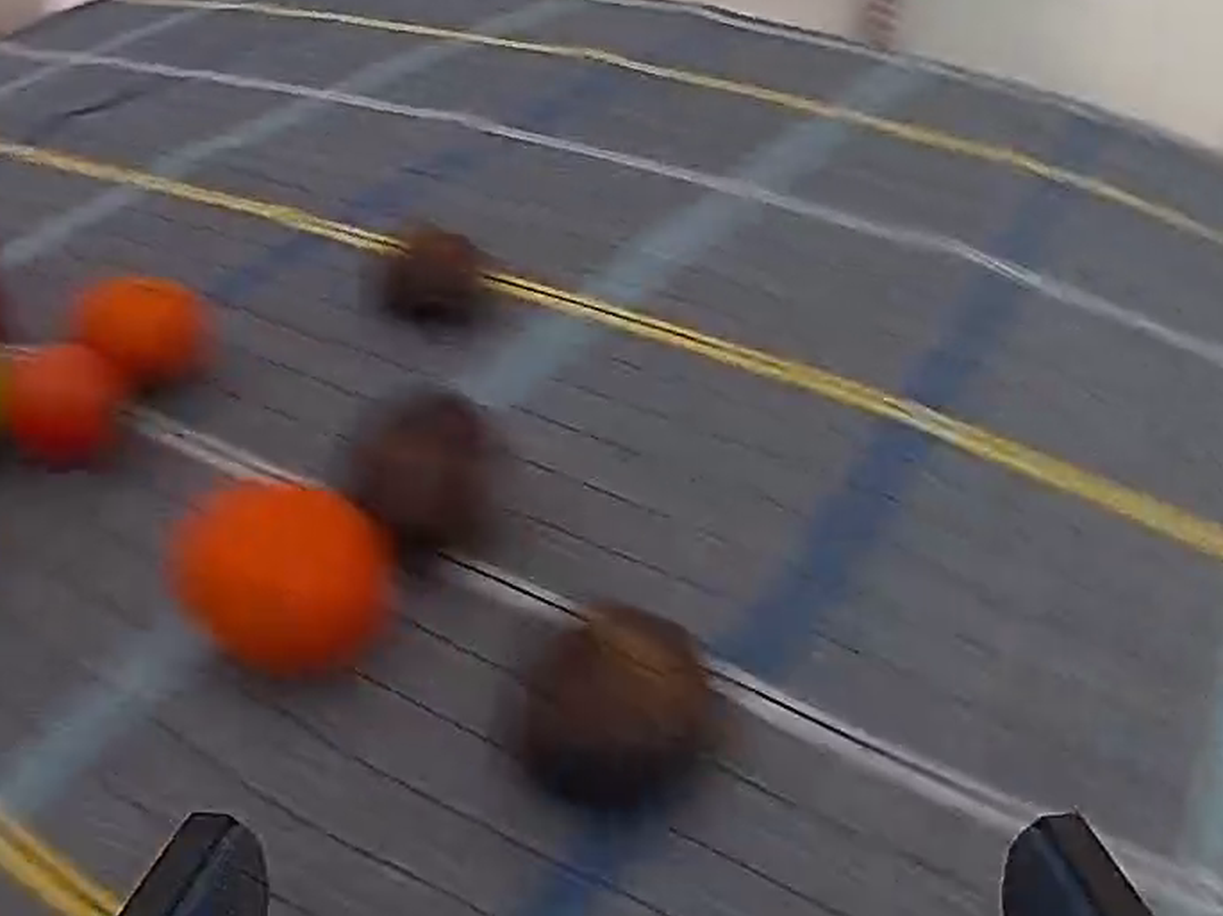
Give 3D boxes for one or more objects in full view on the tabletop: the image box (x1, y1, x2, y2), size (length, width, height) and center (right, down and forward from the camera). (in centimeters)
1. dark brown round fruit: [516, 604, 718, 811]; [3.5, 3.1, 2.4]; [0.1, 4.9, 19.3] cm
2. orange fruit: [168, 480, 393, 677]; [4.3, 3.1, 3.1]; [-6.5, 2.7, 21.1] cm

